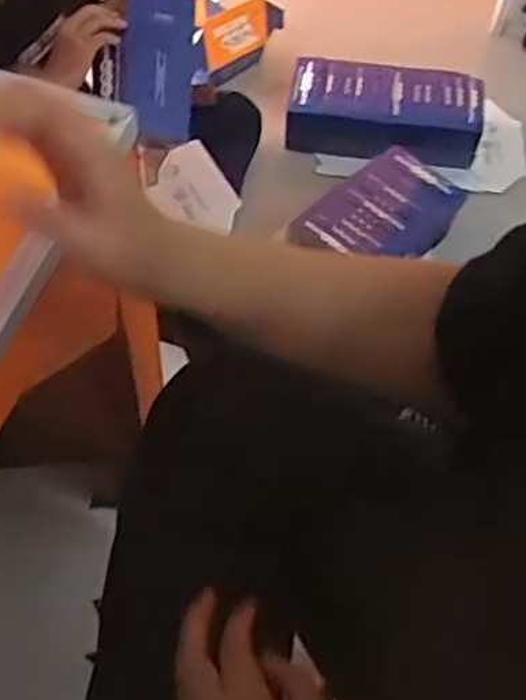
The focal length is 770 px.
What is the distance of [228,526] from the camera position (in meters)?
0.641

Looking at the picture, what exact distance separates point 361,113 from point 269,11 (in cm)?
38.2

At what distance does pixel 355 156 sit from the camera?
161.1 centimetres

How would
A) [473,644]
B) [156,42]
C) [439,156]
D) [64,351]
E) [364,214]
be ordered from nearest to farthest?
[64,351], [473,644], [156,42], [364,214], [439,156]

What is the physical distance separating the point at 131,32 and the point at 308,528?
795 mm

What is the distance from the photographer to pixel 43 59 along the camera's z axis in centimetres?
114.1

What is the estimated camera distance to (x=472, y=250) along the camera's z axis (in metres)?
1.415

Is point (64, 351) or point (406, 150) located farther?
point (406, 150)

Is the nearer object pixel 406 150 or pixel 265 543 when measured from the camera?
pixel 265 543

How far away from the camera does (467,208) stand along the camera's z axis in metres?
1.440

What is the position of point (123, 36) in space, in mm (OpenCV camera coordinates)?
(-204, -461, 1088)

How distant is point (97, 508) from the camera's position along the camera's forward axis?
101.9 centimetres

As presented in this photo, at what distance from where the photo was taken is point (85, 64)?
1148mm

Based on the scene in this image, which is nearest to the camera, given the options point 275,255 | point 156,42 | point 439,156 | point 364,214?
point 275,255

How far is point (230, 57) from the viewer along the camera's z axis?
1692 millimetres

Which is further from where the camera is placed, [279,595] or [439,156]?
[439,156]

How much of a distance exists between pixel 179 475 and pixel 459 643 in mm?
241

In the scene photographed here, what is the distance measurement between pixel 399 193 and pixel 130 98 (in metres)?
0.552

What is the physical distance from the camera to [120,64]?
1113mm

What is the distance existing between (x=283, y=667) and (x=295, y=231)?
959 mm

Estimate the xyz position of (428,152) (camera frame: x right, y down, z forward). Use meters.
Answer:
(0.341, -0.409, 1.589)

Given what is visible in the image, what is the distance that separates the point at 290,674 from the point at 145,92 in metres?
0.921

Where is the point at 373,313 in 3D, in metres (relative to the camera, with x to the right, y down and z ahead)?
(0.062, -0.021, 0.440)
